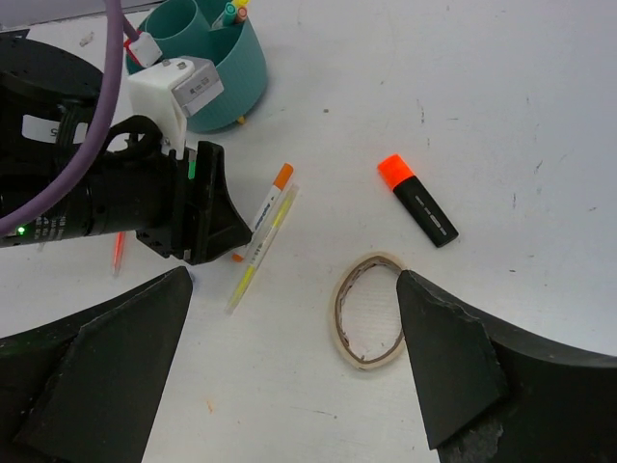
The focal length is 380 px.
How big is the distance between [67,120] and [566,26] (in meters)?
0.491

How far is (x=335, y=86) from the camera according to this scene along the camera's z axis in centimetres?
45.9

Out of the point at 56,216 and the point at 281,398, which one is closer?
the point at 56,216

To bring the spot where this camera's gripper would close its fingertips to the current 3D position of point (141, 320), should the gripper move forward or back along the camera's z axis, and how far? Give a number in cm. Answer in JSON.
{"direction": "back", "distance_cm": 4.1}

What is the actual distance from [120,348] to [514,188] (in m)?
0.366

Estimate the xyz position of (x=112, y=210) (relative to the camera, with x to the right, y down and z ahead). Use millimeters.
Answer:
(-135, -18, 258)

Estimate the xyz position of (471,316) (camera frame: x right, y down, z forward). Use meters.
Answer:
(0.042, 0.021, 0.097)

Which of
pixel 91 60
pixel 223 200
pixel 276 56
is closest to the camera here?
pixel 223 200

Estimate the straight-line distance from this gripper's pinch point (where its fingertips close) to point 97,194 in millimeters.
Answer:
172

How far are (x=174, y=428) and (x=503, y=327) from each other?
1.170ft

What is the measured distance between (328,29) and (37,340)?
521 millimetres

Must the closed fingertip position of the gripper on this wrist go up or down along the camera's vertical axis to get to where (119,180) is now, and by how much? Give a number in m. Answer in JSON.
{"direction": "up", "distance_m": 0.056}

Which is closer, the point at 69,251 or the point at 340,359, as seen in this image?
the point at 340,359

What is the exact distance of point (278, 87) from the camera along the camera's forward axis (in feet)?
1.580

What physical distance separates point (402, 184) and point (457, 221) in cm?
6.3

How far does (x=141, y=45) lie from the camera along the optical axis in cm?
26.6

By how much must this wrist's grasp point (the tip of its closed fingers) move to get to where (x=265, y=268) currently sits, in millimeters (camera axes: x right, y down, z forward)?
(-39, 16, 244)

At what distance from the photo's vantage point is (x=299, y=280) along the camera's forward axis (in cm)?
38.0

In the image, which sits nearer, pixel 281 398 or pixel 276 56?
pixel 281 398

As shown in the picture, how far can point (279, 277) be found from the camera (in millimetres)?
386

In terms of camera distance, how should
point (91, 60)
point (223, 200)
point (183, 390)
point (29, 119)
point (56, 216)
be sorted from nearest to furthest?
point (29, 119) < point (56, 216) < point (223, 200) < point (183, 390) < point (91, 60)

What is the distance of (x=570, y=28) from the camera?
407 mm

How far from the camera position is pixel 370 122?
427 millimetres

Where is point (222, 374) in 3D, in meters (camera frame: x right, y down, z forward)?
(-0.084, 0.133, 0.364)

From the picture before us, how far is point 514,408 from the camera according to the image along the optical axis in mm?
67

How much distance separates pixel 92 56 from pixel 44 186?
509 mm

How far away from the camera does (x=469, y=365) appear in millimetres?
85
